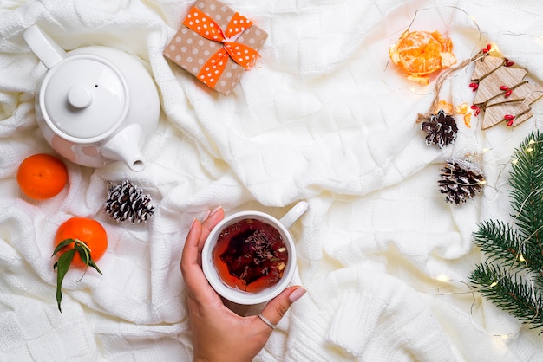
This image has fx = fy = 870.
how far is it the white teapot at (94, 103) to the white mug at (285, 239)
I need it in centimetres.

23.1

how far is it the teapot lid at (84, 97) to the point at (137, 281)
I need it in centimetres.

22.5

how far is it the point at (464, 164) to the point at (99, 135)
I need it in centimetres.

37.2

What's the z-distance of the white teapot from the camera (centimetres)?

82.6

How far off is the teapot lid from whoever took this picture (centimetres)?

81.2

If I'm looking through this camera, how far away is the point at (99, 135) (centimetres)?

83.2

